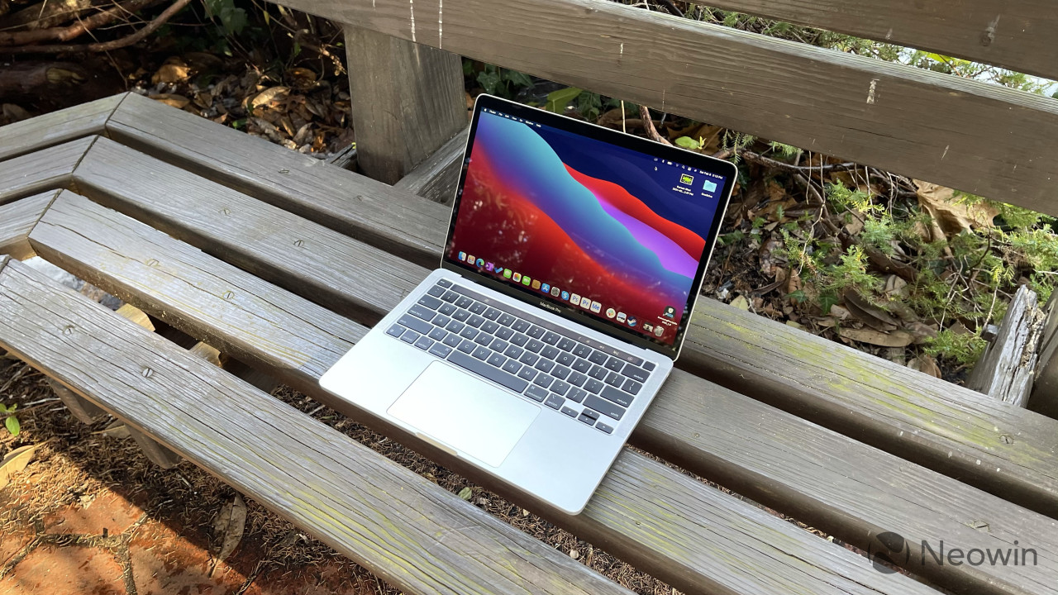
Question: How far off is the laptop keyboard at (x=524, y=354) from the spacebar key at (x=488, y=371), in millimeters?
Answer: 43 millimeters

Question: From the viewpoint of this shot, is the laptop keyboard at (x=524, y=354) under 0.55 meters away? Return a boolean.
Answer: False

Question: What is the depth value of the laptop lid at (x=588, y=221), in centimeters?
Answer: 78.4 centimeters

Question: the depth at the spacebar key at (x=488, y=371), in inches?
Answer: 30.2 inches

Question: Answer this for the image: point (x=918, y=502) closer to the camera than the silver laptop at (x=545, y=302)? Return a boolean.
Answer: True

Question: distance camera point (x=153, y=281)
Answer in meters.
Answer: 0.908 meters

